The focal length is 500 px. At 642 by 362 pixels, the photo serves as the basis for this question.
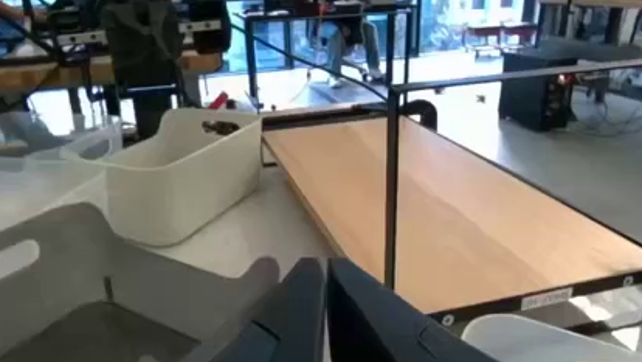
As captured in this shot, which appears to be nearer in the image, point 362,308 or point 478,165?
point 362,308

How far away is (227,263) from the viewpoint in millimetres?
404

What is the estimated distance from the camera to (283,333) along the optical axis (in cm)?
6.9

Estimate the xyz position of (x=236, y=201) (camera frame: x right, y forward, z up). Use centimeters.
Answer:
(-8.8, 51.9, -2.1)

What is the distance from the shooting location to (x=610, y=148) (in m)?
2.38

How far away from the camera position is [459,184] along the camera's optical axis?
0.50 m

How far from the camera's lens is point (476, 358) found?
0.215ft

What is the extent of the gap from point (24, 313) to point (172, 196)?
0.16 metres

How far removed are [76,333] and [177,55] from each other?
324 mm

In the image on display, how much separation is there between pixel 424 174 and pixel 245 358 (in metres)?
0.47

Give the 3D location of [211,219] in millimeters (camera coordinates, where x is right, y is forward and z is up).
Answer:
(-106, 480, -38)

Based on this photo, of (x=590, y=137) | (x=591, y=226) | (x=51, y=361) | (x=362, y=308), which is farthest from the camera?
(x=590, y=137)

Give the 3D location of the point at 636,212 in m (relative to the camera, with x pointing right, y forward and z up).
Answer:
(1.103, 1.827, -0.112)

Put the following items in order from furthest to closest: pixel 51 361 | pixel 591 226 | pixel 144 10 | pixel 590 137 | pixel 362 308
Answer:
pixel 590 137, pixel 144 10, pixel 591 226, pixel 51 361, pixel 362 308

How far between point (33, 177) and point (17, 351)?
0.30 m

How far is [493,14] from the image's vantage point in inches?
133.66

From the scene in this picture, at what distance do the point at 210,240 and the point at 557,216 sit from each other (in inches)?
11.64

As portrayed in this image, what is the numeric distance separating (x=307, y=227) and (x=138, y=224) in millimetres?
162

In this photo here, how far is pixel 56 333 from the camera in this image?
1.090 feet

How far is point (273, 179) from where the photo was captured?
22.08 inches

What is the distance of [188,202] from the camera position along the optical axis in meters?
0.47

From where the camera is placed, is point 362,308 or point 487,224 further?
point 487,224
